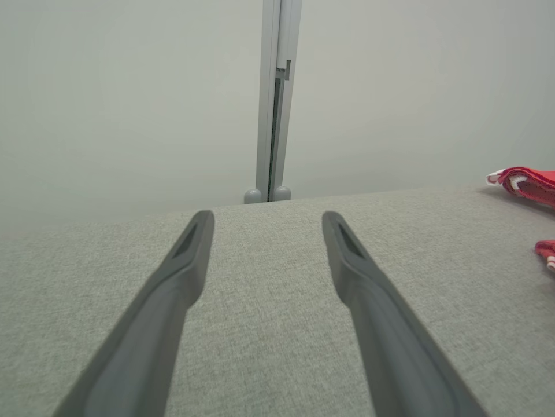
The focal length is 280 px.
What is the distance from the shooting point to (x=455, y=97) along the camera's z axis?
26.49 inches

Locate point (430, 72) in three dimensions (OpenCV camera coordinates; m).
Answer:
(0.346, -0.308, 0.620)

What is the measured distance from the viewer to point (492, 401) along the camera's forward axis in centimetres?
14.2

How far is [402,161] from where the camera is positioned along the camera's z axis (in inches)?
28.67

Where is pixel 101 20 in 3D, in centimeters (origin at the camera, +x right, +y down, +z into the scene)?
(-27.2, -29.1, 41.5)

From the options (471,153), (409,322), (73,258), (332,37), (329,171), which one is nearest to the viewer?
(409,322)

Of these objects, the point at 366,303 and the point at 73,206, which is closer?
the point at 366,303

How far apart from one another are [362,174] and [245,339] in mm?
615

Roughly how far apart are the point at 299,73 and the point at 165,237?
431 millimetres

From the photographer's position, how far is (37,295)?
0.190m

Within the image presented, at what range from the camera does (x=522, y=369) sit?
15.8cm

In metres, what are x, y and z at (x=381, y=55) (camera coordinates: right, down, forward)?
(0.217, -0.317, 0.570)

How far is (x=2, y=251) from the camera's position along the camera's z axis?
0.767 feet

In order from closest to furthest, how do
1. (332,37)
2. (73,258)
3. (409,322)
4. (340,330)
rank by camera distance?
(409,322)
(340,330)
(73,258)
(332,37)

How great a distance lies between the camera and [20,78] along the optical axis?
0.421 m

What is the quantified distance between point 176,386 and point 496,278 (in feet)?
0.799

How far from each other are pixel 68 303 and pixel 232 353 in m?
0.118

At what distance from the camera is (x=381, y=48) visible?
562mm

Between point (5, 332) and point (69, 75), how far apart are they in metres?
0.436

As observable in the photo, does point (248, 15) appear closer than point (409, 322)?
No

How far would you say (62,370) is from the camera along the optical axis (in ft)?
0.477

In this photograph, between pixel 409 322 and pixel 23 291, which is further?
pixel 23 291

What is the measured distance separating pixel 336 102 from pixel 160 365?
61.2 cm
